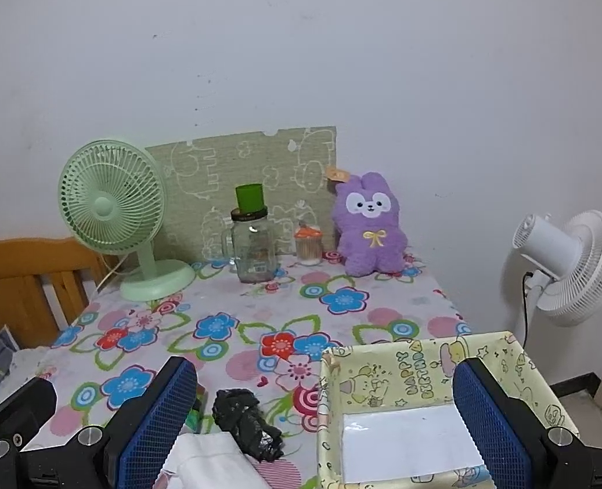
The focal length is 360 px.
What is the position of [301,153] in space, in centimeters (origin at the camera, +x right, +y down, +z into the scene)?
(0.0, -19.8, 75.9)

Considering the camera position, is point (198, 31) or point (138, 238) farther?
point (198, 31)

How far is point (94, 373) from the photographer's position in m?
0.449

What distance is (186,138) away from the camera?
0.744 m

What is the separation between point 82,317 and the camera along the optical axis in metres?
0.614

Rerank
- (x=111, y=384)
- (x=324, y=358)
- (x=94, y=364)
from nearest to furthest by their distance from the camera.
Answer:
(x=324, y=358) < (x=111, y=384) < (x=94, y=364)

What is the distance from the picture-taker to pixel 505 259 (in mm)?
839

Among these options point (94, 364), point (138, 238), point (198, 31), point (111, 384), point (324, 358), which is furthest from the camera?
point (198, 31)

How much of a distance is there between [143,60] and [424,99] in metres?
0.634

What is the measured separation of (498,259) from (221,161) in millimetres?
732

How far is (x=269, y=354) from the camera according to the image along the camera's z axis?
48.1 centimetres

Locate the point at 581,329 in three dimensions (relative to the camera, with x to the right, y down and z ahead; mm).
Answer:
(963, 280, 925)

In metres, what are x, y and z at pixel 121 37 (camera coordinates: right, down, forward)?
(-0.420, -0.480, 0.651)

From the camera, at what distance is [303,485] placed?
27.8 centimetres

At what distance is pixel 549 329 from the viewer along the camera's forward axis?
92.3 centimetres

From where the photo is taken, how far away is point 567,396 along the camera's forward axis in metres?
1.058

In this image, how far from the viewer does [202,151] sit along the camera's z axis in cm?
75.5

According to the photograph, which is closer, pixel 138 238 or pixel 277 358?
pixel 277 358

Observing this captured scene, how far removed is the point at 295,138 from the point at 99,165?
40.5cm

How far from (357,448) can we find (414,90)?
69.8cm

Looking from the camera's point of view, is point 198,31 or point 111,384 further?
point 198,31

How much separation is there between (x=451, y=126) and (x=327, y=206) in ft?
1.120

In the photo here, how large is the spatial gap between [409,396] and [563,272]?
57.6cm
